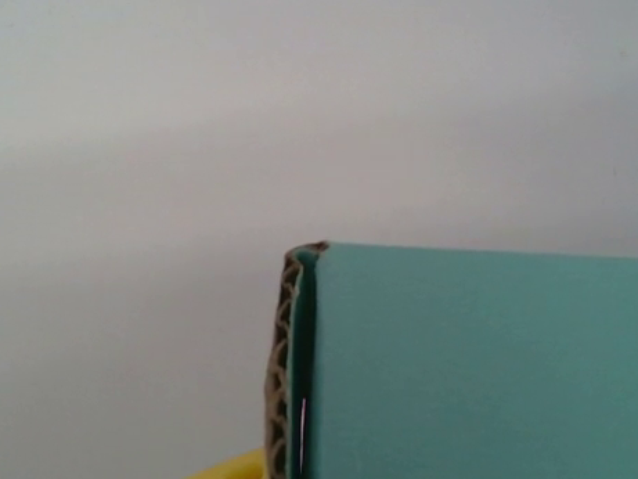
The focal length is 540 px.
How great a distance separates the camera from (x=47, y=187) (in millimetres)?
188

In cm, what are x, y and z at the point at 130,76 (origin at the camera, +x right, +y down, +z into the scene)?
(-8.0, -6.8, 23.0)

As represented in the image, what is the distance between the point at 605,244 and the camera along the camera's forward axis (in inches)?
8.74

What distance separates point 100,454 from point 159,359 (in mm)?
31

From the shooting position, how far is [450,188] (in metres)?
0.225

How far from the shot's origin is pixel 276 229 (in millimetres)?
196

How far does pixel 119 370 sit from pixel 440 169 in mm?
149

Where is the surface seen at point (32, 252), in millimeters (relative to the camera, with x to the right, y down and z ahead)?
(-93, 4, 171)

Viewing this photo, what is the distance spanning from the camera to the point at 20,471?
0.133m

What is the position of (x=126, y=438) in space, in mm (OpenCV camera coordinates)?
(-52, 54, 143)

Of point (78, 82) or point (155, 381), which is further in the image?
point (78, 82)

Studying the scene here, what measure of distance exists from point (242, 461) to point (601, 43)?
0.328 m

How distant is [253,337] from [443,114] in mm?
144

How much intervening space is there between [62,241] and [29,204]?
0.020 metres

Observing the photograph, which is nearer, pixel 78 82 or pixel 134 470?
pixel 134 470

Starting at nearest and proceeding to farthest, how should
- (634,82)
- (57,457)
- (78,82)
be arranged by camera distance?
(57,457), (78,82), (634,82)

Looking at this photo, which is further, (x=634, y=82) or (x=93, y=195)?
(x=634, y=82)

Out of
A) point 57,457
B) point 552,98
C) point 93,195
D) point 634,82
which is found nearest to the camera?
point 57,457

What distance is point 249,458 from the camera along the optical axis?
0.271ft

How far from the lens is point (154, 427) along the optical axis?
0.146 m

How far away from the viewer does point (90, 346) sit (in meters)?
0.156

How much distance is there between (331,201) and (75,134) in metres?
0.100

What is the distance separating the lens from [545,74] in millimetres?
290
